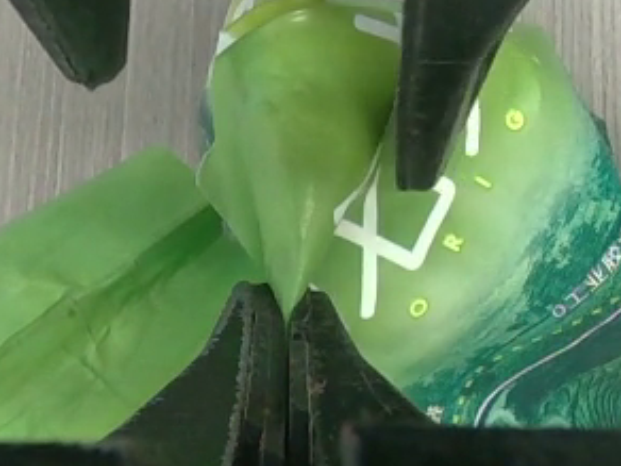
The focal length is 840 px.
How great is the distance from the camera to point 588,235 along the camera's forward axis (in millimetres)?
177

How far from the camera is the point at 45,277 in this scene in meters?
0.164

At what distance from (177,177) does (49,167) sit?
0.219 metres

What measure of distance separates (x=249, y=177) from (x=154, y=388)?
0.051 metres

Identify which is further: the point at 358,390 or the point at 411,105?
the point at 411,105

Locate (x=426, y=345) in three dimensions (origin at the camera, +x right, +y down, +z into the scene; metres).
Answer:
(0.023, 0.023, 0.171)

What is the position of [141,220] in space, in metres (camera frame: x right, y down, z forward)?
(-0.035, -0.003, 0.174)

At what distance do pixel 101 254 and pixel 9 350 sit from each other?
2.6cm

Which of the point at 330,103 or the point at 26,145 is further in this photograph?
the point at 26,145

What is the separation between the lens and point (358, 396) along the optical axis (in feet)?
0.304

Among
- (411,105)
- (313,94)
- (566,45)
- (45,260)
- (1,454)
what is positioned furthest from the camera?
(566,45)

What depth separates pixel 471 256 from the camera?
0.165 m

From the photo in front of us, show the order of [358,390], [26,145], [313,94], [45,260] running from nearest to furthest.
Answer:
[358,390], [313,94], [45,260], [26,145]

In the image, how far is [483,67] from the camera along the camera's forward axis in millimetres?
110

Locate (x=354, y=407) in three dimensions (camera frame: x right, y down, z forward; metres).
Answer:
(0.005, 0.019, 0.090)

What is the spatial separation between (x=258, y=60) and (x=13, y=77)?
11.34 inches

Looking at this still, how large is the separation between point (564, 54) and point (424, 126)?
21.6 cm

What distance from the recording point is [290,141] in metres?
0.135

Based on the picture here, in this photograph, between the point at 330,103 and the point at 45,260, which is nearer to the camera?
the point at 330,103

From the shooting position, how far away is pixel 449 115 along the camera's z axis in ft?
0.385

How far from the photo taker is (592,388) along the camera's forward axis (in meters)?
0.221

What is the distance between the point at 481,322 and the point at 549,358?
3.6cm

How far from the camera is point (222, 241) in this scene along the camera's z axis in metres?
0.181
